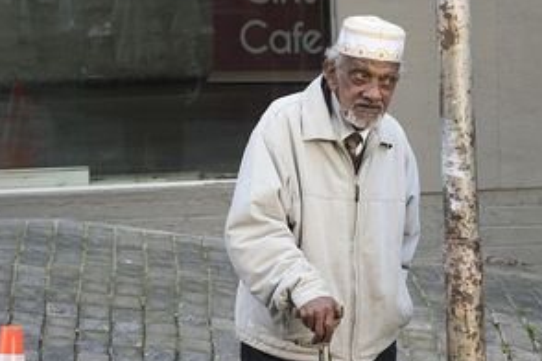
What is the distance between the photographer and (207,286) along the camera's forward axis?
10288 millimetres

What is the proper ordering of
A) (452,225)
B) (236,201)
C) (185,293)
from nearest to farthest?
(236,201) < (452,225) < (185,293)

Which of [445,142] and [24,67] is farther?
[24,67]

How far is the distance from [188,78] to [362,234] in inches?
230

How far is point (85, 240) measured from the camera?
11.0 meters

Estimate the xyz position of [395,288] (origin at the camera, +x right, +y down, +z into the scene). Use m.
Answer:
(0.36, 0.31, 6.11)

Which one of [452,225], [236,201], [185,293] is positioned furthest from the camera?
[185,293]

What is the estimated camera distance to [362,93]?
19.3 feet

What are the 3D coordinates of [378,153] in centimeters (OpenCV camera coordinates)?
(31, -8, 608)

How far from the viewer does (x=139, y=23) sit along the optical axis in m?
11.8

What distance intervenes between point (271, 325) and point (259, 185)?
0.41 metres

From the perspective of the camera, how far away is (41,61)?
11.7m

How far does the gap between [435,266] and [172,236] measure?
1435mm

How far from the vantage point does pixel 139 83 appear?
38.7 feet

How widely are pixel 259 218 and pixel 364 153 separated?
0.39 m

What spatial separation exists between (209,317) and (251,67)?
2396 millimetres

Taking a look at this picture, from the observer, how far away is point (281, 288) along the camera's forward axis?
5.77m

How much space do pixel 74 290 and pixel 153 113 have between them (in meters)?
2.02

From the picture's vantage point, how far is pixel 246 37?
11779 millimetres

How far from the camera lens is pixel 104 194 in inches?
453

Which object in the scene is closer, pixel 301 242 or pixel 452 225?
pixel 301 242

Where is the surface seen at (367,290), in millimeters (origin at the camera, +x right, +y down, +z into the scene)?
(280, 317, 6044)

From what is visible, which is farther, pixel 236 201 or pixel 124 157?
pixel 124 157
